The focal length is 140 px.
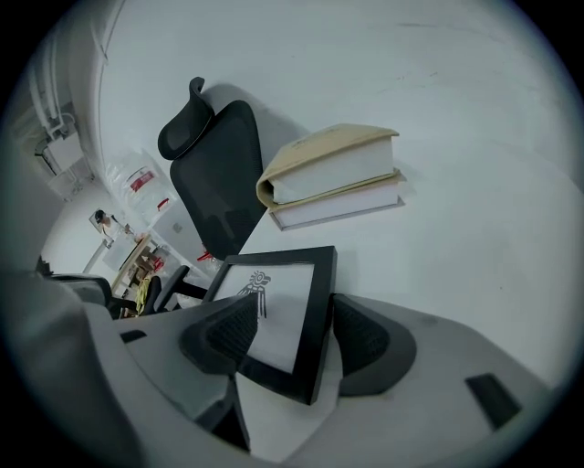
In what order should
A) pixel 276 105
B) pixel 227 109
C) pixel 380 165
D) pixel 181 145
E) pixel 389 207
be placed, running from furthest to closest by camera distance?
1. pixel 181 145
2. pixel 276 105
3. pixel 227 109
4. pixel 389 207
5. pixel 380 165

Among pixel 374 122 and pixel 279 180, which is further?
pixel 374 122

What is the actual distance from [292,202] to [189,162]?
0.521 metres

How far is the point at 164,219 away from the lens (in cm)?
72.4

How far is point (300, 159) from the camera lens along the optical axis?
0.137 m

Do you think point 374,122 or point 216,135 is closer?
point 374,122

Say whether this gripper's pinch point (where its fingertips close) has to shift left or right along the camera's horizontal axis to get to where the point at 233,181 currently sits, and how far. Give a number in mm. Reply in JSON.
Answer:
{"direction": "left", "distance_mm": 176}

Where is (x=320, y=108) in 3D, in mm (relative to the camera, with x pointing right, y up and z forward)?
(75, 325, 295)

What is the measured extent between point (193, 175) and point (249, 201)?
0.930 feet

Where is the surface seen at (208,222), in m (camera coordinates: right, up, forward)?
(-0.368, 0.033, 0.552)

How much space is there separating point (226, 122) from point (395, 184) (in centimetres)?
40.5

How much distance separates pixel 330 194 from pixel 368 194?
44mm

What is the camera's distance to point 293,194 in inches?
6.31

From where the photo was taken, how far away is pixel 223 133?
0.315 m

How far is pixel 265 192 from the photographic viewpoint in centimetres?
16.9

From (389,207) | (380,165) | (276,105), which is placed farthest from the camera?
(276,105)

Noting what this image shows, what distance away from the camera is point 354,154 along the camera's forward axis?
0.119 meters

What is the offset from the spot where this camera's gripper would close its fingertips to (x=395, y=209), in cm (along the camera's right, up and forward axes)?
(13.0, 7.7, 3.5)

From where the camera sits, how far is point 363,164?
0.408 feet

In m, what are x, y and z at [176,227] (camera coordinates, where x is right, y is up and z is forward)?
(-0.805, 0.021, 0.796)

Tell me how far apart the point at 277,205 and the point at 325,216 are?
0.209 ft

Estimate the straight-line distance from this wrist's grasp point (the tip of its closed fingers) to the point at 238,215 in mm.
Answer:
416

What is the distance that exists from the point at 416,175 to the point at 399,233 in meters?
0.126

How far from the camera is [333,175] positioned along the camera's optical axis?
137 millimetres

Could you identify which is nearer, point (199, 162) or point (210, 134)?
point (210, 134)

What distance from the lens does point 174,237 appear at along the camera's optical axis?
30.70 inches
